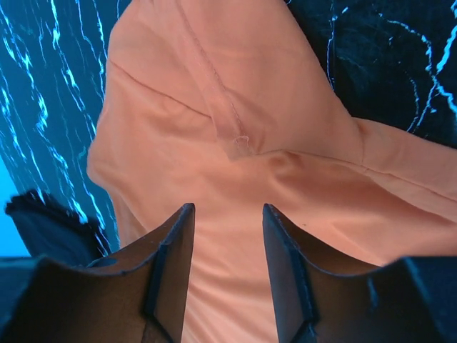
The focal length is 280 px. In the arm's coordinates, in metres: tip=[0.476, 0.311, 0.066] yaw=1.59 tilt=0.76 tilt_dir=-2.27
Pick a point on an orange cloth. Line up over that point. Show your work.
Orange cloth: at (224, 119)
Going straight down, the gripper lands at: (272, 179)
Offset right in the image ≈ -0.023 m
Offset up in the image ≈ 0.040 m
Image right, in the arm's axes = (cos(yaw), sin(yaw)) = (cos(1.59), sin(1.59)) = (-0.019, 1.000)
Image up, in the arm's axes = (-sin(yaw), cos(yaw)) = (-1.000, -0.019)
Move = offset right · image right + offset up · image up = -0.023 · (-0.019, 1.000) + 0.040 · (-1.000, -0.019) = (-0.040, -0.024) m
New position = tip + move = (0.476, 0.311) + (-0.040, -0.024) = (0.436, 0.287) m
Distance to move = √((-0.040)² + (-0.024)²) = 0.047 m
Already lined up (within 0.02 m)? 0.047 ≥ 0.02, so no
